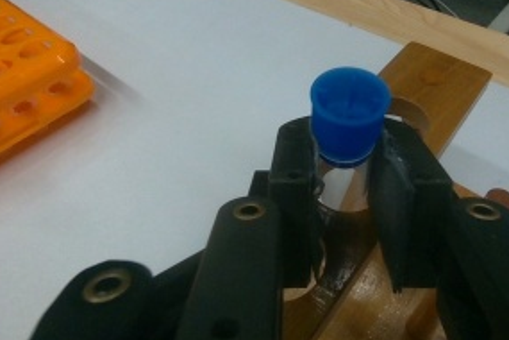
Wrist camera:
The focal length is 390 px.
If the camera had to face away from the orange rack seen at (6,79), which way would it rotate, left or right?
Right
Scanning sideways across the image, starting from which edge, right or left, would the orange rack seen at (6,79) turn up later?
Right
